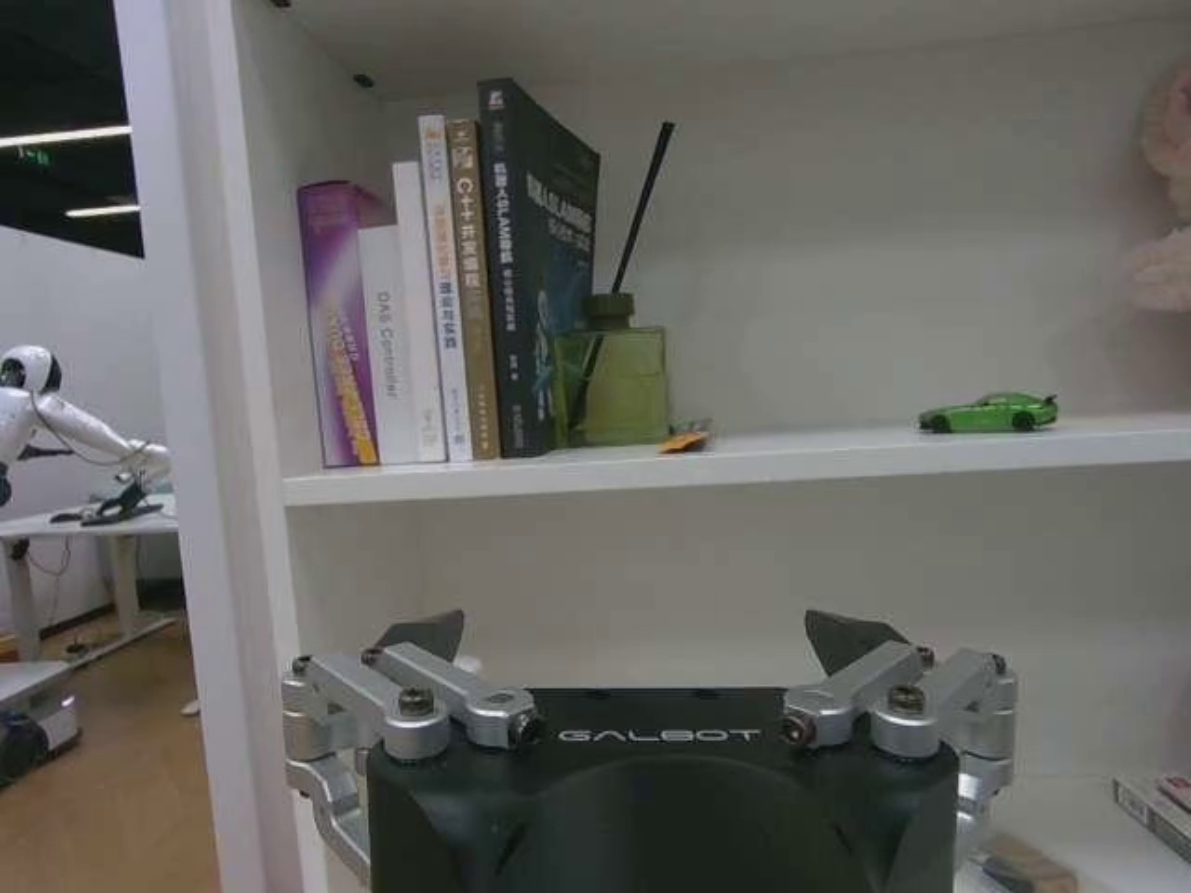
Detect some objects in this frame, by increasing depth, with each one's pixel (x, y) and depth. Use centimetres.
1. green toy car: [996, 412], 46.7 cm
2. white book: [432, 129], 49.9 cm
3. brown book: [468, 203], 50.1 cm
4. white book: [417, 296], 51.2 cm
5. purple box: [332, 214], 51.8 cm
6. white book: [388, 335], 52.3 cm
7. dark green book: [540, 179], 54.3 cm
8. green glass bottle: [611, 380], 56.6 cm
9. white desk: [1078, 823], 61.5 cm
10. white desk: [121, 538], 332.9 cm

